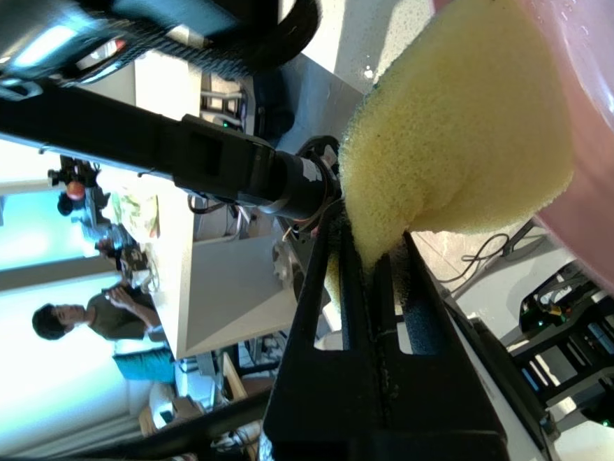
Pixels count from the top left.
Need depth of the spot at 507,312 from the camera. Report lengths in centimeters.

Approx. 113.5cm

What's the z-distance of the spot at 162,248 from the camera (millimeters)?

Approx. 1671mm

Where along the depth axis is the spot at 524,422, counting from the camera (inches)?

Approx. 17.9in

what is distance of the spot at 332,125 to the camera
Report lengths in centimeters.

Approx. 213.8cm

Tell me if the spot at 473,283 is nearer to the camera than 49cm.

Nope

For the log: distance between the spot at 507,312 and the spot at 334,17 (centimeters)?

Approx. 88.4cm

